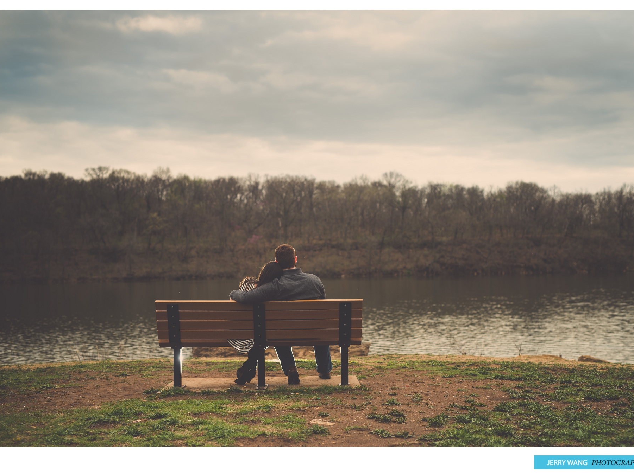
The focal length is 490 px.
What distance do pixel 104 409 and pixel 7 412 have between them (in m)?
1.07

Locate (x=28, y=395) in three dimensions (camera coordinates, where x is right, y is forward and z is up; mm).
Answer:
(-3570, 6063, -1958)

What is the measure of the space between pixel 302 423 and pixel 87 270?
73.5 m

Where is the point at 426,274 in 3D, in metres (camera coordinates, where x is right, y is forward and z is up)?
(16.16, 71.75, -5.53)

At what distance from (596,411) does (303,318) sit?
323 cm

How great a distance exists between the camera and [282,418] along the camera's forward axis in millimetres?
4629

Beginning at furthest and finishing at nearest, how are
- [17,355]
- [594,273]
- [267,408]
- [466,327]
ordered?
[594,273]
[466,327]
[17,355]
[267,408]

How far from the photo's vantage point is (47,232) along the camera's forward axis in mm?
73304

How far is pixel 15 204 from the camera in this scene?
72.2 metres

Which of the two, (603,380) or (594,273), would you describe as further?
(594,273)

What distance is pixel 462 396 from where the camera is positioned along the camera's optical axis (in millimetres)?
5620

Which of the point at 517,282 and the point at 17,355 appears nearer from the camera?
the point at 17,355

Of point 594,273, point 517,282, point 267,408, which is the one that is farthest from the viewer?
point 594,273

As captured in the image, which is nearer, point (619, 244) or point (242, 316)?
point (242, 316)

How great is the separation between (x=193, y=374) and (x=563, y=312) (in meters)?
32.8

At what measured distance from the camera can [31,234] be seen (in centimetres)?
7107

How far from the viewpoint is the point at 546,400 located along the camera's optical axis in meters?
5.30

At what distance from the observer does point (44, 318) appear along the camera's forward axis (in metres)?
35.3

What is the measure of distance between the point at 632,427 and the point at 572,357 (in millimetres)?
17137

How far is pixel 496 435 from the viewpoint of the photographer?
417 centimetres

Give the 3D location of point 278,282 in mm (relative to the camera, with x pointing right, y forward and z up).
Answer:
(-468, 5936, -555)

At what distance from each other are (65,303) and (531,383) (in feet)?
151

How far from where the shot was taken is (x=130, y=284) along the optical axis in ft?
207
